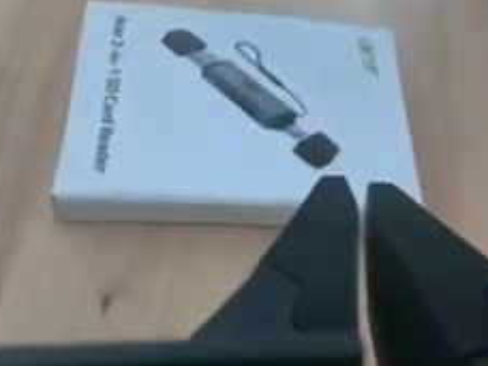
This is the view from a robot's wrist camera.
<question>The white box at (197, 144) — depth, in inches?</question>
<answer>9.0</answer>
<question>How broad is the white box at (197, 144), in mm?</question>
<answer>116</answer>
